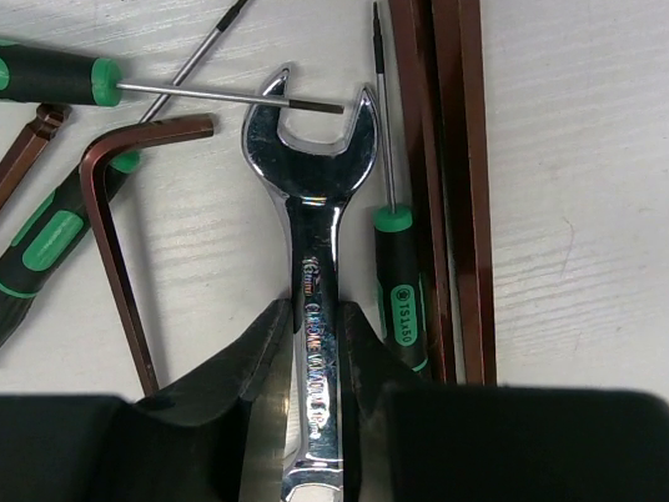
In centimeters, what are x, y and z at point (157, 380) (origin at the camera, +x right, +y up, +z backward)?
(-5.9, -4.3, -16.0)

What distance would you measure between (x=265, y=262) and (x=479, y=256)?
0.193ft

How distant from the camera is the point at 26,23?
10.2 cm

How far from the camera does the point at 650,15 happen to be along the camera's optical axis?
0.11 meters

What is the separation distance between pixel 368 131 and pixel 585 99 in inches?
2.09

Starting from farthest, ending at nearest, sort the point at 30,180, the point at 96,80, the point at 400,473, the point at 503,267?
1. the point at 503,267
2. the point at 30,180
3. the point at 96,80
4. the point at 400,473

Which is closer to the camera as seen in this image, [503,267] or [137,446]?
[137,446]

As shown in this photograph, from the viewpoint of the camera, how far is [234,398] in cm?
7.5

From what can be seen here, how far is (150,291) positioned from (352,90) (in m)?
0.08

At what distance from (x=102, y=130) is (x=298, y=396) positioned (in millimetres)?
98

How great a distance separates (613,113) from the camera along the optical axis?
11.9 centimetres

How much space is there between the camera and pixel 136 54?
10.6cm

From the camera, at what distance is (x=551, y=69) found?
4.43 inches

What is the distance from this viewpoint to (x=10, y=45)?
97 millimetres

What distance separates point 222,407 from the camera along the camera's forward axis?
6.9 centimetres

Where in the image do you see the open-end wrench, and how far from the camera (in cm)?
[311, 199], 12.2 cm

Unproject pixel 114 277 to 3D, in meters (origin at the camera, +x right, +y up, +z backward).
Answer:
(-0.056, -0.007, -0.124)

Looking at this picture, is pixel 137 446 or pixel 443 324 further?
pixel 443 324
